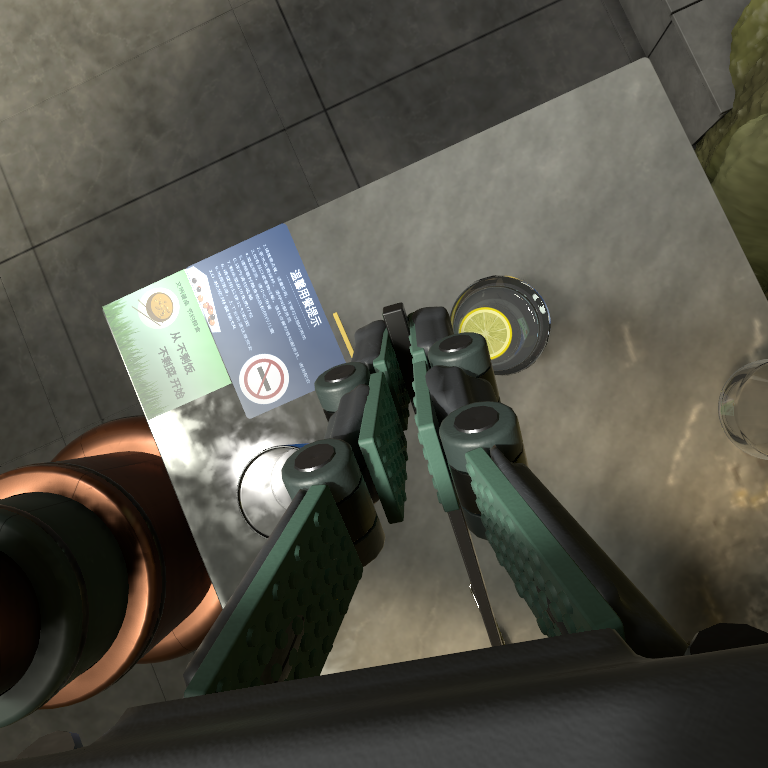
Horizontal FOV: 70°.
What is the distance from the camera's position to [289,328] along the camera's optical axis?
54.8 cm

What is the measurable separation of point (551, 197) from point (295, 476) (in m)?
0.502

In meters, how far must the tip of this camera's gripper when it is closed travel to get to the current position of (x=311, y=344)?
0.386

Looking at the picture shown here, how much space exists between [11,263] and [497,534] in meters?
1.625

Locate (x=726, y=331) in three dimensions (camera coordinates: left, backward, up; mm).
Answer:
(-323, -517, 50)

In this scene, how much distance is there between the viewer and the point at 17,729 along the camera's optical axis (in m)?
1.327

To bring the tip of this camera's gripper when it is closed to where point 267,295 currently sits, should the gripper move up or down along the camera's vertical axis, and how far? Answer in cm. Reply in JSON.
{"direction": "up", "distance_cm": 8.5}

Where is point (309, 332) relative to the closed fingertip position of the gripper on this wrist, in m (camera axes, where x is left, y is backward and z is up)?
(0.082, -0.376, 0.047)

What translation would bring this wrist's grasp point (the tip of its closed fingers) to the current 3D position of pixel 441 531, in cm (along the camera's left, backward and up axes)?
(-4.8, -36.0, -14.6)

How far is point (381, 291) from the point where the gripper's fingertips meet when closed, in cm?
38.3

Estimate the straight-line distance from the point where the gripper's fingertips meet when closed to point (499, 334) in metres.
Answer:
0.312

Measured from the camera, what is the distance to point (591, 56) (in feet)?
4.216

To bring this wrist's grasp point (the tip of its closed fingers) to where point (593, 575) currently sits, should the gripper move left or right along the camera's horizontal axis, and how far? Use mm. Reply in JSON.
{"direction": "right", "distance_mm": 19}

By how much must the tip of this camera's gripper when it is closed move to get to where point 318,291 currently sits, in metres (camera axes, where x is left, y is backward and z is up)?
(0.073, -0.378, 0.089)

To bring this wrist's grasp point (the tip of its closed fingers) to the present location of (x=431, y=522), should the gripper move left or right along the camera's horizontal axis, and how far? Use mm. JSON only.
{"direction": "right", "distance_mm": 38}

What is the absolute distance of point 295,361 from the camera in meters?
0.546

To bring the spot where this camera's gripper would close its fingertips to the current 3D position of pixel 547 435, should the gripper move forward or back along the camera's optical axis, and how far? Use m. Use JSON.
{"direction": "forward", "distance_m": 0.356}

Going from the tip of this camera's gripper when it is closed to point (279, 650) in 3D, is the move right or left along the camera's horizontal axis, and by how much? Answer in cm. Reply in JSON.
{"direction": "left", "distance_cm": 2.5}

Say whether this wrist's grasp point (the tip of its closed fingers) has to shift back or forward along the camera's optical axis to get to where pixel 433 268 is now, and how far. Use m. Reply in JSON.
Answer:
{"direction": "forward", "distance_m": 0.370}

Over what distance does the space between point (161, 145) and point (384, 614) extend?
50.45 inches
